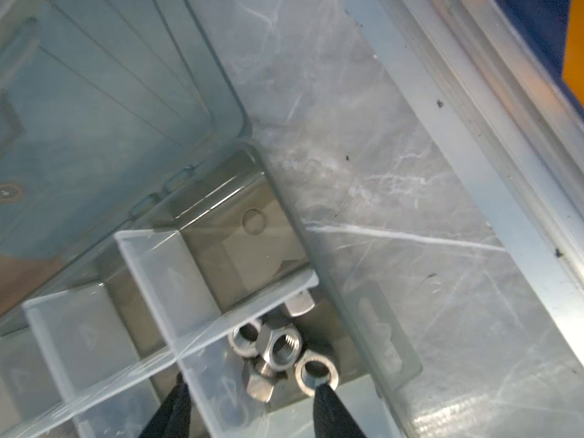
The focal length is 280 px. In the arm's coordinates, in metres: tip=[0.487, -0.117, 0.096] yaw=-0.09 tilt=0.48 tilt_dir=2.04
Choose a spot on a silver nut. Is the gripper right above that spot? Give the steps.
Silver nut: pixel (278, 345)
Where the gripper would land: (284, 331)
Error right in the image ≈ -0.003 m
Error up in the image ≈ -0.007 m
Image right, in the arm's axes = (cos(yaw), sin(yaw)) = (cos(-0.09), sin(-0.09)) = (0.996, -0.090)
Image up, in the arm's axes = (-sin(yaw), cos(yaw)) = (0.090, 0.996)
Move = error right × image right + error up × image up = -0.003 × (0.996, -0.090) + (-0.007) × (0.090, 0.996) = (-0.004, -0.007) m
New position = tip + move = (0.487, -0.117) + (-0.004, -0.007) = (0.483, -0.124) m
Distance to move = √((-0.004)² + (-0.007)²) = 0.008 m
Lined up (within 0.02 m)? 0.008 < 0.02, so yes
